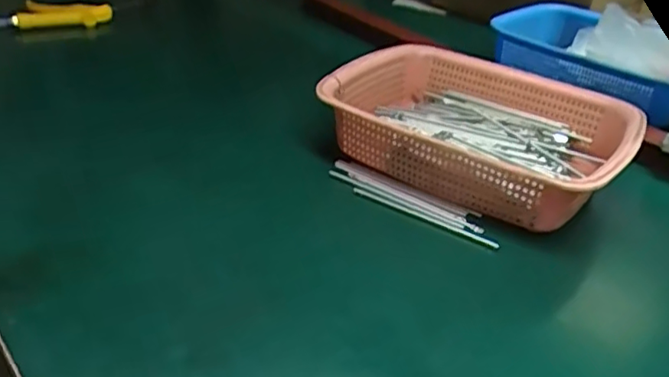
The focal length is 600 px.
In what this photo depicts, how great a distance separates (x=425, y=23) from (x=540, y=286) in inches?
32.18

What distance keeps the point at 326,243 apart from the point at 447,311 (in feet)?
0.374

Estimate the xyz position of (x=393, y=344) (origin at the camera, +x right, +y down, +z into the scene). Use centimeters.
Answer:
(4.0, 10.6, 40.6)

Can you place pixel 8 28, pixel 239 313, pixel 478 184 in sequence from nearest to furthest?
pixel 239 313
pixel 478 184
pixel 8 28

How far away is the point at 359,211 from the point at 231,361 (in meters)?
0.194

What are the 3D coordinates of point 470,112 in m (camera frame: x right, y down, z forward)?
(0.154, -0.087, 0.681)

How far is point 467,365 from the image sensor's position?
0.404 metres

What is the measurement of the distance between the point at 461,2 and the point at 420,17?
9.4cm

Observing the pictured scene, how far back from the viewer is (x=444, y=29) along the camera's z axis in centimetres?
121.5

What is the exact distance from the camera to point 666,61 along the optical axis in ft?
2.371

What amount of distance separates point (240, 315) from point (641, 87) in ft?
1.940

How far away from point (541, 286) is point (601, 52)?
16.11 inches

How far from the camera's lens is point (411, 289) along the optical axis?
45.2cm

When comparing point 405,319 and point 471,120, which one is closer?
point 405,319

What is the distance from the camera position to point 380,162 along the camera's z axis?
1.968 feet

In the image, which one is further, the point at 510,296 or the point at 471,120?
the point at 471,120

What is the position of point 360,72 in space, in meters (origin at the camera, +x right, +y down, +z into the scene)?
(0.029, -0.132, 0.682)

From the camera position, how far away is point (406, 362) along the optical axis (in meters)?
0.397

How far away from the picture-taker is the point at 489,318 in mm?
440

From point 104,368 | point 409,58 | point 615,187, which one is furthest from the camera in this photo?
point 409,58

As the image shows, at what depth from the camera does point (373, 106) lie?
722mm

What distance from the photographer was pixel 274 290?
0.448 metres

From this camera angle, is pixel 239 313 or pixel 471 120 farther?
pixel 471 120
